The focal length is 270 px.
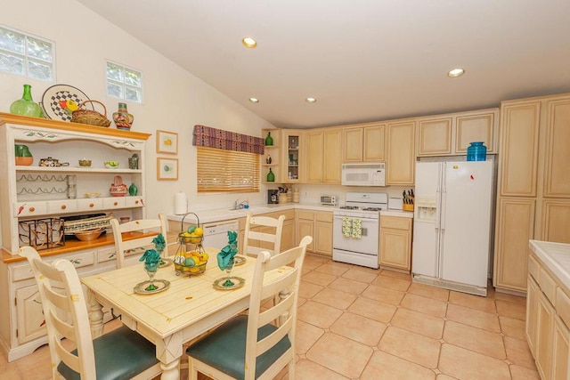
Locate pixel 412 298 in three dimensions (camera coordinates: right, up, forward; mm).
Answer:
(1472, -1252, 3119)

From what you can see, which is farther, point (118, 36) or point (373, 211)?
point (373, 211)

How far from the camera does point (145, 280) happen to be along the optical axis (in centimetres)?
161

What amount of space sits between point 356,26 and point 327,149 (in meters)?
2.44

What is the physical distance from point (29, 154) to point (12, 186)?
1.09ft

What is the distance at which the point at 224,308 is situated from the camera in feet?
4.56

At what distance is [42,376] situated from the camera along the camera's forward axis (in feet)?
6.22

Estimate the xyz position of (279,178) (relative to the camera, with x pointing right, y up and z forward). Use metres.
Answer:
(-0.11, 0.21, 4.97)

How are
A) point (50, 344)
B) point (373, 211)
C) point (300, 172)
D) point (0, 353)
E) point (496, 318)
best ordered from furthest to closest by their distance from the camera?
point (300, 172) > point (373, 211) > point (496, 318) > point (0, 353) > point (50, 344)

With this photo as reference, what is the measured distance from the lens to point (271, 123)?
16.8 ft

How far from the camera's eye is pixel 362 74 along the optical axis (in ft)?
10.3

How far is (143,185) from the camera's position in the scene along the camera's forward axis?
115 inches

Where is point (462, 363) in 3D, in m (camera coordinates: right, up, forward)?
(1.34, -1.31, 2.05)

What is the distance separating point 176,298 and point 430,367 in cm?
189

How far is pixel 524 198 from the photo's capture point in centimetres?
307

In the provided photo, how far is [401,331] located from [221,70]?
355 centimetres

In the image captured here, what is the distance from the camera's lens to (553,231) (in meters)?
2.95

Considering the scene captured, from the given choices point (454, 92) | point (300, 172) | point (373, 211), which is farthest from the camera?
point (300, 172)

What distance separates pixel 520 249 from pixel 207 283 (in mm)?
3510

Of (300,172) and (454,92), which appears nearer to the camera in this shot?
(454,92)

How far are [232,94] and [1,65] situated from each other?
2.50 metres

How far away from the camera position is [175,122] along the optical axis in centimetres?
358

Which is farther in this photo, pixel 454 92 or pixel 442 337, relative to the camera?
pixel 454 92
